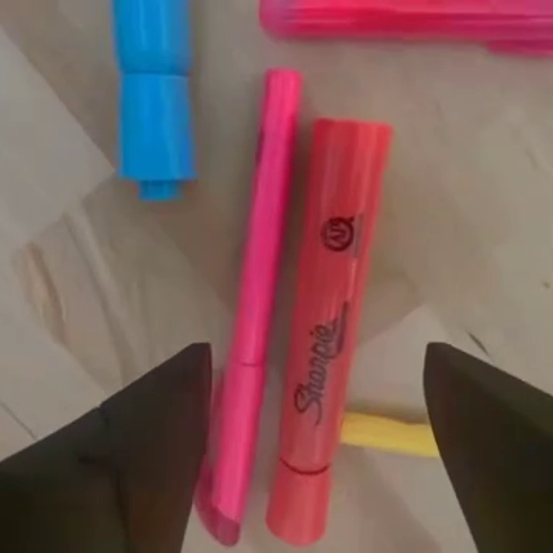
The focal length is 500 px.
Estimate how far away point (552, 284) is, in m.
0.134
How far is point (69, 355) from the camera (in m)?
0.144
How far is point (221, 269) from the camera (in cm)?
13.5
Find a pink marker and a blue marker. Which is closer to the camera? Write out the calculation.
Pink marker: pixel (229, 458), depth ≈ 13.9 cm
Blue marker: pixel (151, 23), depth ≈ 10.3 cm
Depths: 10.3 < 13.9
Closer: blue marker
